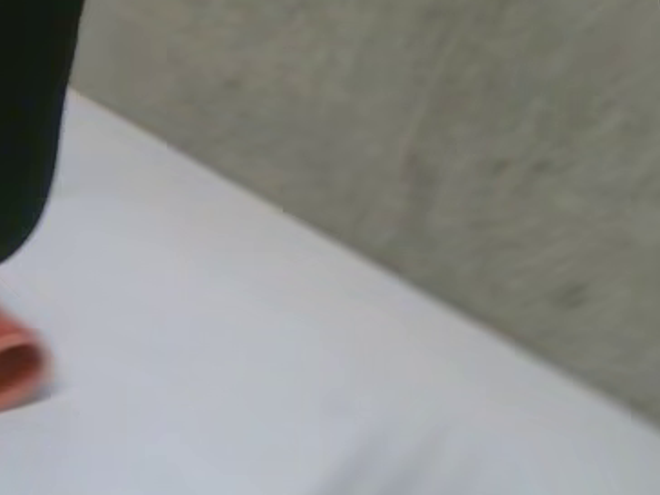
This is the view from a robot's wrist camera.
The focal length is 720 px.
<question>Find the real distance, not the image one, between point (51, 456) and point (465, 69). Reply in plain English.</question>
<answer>~0.476 m</answer>
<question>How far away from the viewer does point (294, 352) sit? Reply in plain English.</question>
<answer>Close to 0.542 m.</answer>
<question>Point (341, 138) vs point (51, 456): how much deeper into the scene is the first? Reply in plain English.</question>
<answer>I'd say 0.357 m.</answer>
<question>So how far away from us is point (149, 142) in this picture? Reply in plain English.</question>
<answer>0.826 m from the camera.</answer>
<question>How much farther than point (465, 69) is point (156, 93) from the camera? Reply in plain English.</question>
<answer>Roughly 0.173 m.</answer>
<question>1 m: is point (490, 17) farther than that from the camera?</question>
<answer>No.</answer>
